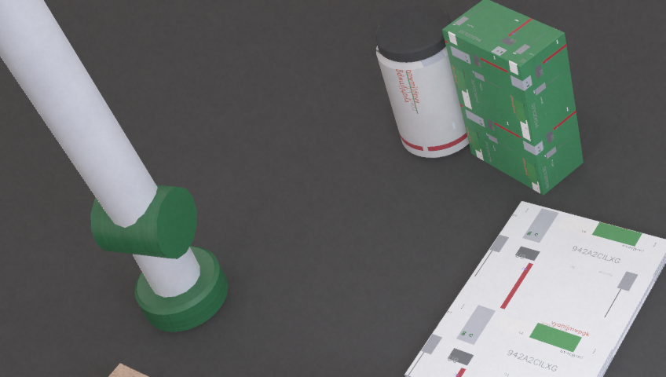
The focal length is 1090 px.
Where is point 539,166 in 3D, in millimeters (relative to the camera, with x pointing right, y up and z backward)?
(201, 22, -1064)

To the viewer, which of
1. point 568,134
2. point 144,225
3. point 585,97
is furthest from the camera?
point 585,97

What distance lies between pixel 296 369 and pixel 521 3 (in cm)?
57.0

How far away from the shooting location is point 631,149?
1.104m

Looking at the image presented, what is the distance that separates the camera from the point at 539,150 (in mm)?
1053

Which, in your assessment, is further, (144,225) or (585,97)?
(585,97)

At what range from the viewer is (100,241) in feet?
3.376

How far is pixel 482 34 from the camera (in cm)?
102.8

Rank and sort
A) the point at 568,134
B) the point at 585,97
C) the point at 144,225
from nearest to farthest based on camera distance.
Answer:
the point at 144,225, the point at 568,134, the point at 585,97

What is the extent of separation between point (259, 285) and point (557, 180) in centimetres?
31.8

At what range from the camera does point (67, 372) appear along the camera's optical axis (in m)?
1.087

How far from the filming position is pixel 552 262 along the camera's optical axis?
1.013 m

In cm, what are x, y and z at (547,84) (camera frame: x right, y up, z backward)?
(20.0, 9.7, -101.6)

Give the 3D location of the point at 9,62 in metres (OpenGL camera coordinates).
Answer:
(-0.256, 0.100, -0.863)

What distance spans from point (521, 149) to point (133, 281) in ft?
1.405

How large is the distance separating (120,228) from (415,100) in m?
0.325

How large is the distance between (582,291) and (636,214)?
113 millimetres

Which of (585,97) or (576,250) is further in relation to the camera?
(585,97)

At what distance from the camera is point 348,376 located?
99.2 centimetres

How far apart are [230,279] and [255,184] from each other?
0.139 meters

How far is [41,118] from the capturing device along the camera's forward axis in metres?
1.423

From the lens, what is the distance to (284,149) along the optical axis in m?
1.248
